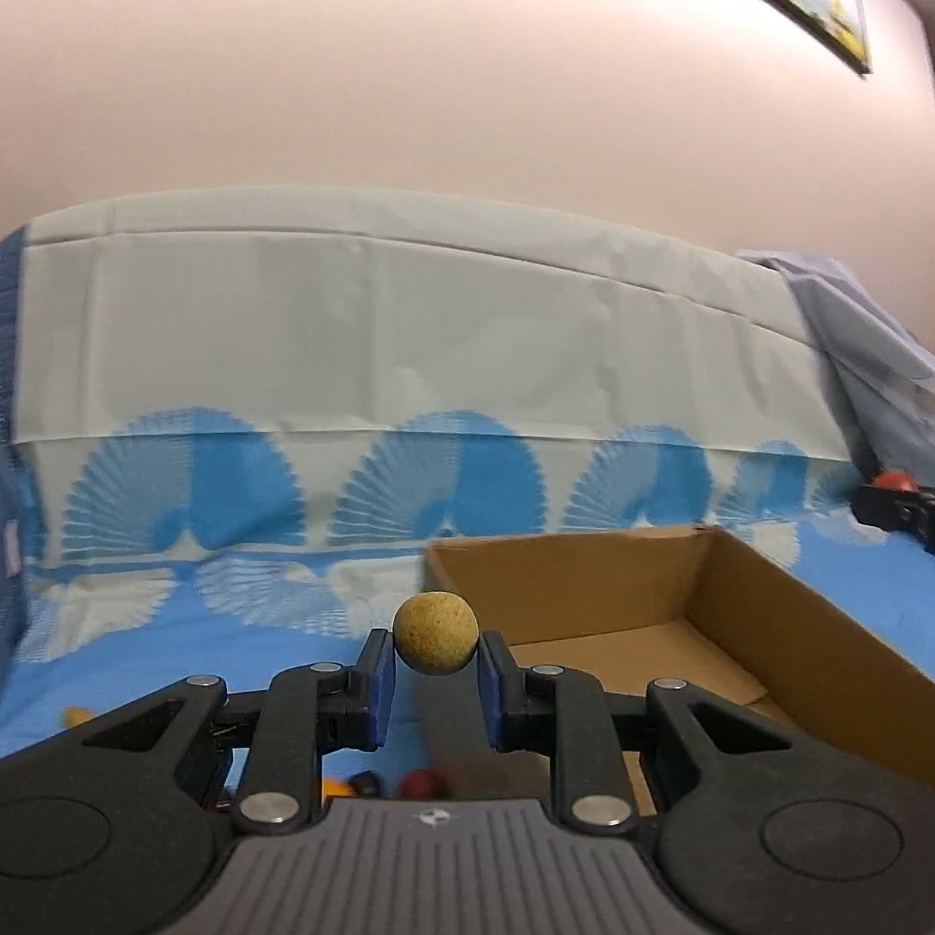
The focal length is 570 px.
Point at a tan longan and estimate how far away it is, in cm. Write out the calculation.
Position in the image: (436, 634)
Opposite edges: (433, 592), (438, 675)
Apparent span = sqrt((438 - 433)^2 + (675 - 592)^2) = 83 px
True span: about 2.3 cm
Depth = focal length * true span / apparent span = 570 * 2.3 / 83 = 15.8 cm
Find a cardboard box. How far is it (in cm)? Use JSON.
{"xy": [797, 646], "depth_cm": 39.9}
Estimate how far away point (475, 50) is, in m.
0.660
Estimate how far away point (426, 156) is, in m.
0.703
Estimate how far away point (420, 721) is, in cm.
41.1
